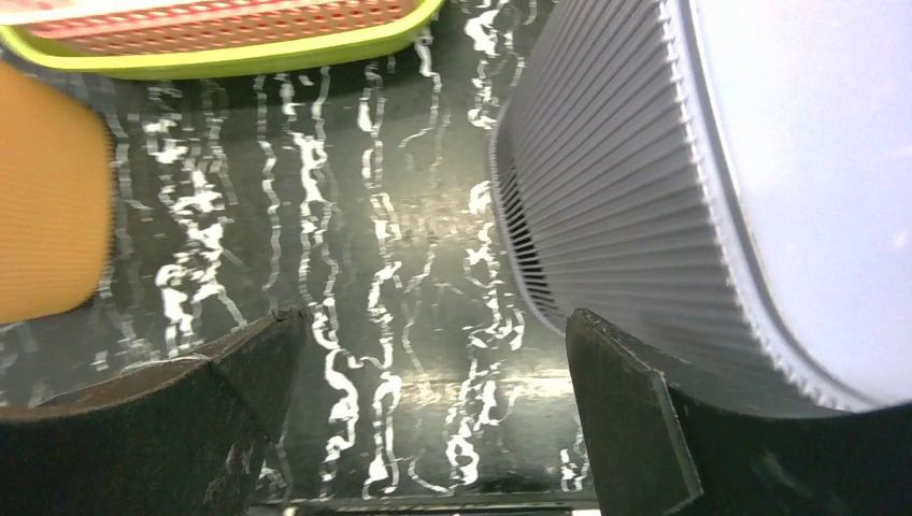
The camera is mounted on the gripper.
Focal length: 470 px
Operator: Is the basket at (169, 27) positioned less than 0.2 m from the arm's fingertips?
A) Yes
B) No
Robot: B
Operator: Is the target, the green tray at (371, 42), left or right of where the fingers are?
A) left
B) right
Robot: A
Operator: Is the gap between the fingertips and the beige bin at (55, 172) smaller than 0.2 m?
A) No
B) Yes
Robot: A
